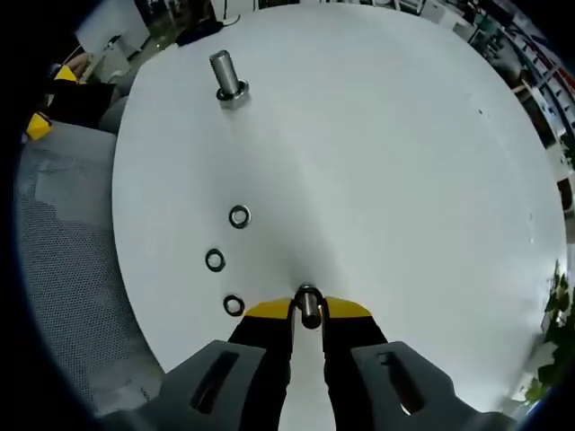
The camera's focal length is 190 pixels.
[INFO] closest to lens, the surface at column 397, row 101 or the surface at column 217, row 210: The surface at column 217, row 210
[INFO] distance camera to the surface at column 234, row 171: 15.6cm
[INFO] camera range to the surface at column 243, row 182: 15.4cm
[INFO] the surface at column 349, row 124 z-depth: 16.5cm
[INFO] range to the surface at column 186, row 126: 17.0cm
